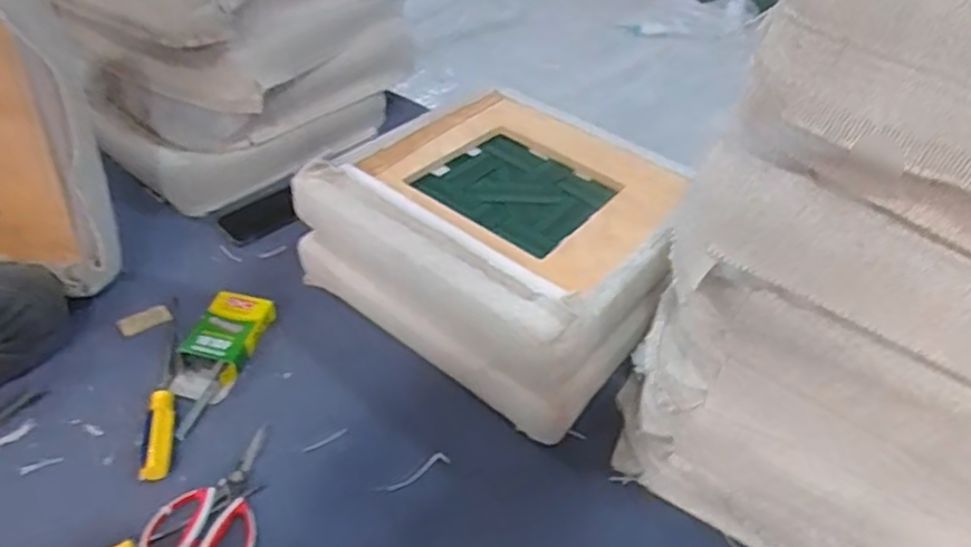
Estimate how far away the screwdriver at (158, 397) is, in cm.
86.9
